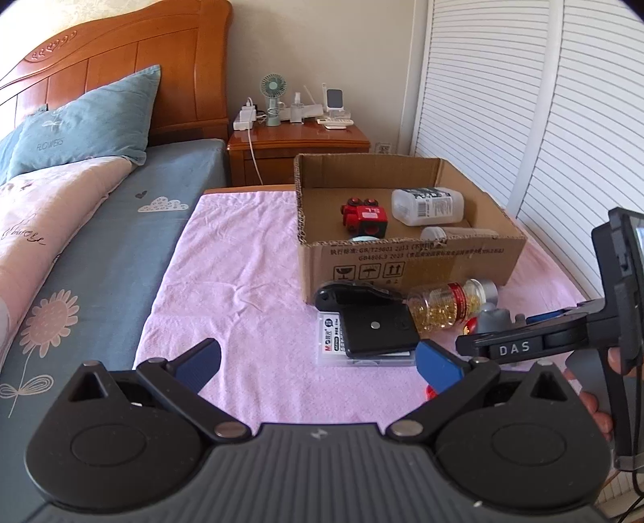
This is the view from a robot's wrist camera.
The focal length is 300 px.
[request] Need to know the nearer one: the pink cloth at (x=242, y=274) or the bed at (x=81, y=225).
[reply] pink cloth
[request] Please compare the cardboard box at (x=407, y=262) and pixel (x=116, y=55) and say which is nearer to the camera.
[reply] cardboard box at (x=407, y=262)
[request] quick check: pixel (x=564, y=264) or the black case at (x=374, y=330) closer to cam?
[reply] black case at (x=374, y=330)
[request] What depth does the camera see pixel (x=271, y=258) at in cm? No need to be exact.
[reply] 36
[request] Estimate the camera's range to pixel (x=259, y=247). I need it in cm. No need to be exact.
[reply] 37
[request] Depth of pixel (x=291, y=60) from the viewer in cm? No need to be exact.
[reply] 103
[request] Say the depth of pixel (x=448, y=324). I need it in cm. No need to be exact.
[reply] 26
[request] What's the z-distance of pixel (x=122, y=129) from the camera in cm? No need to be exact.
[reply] 73
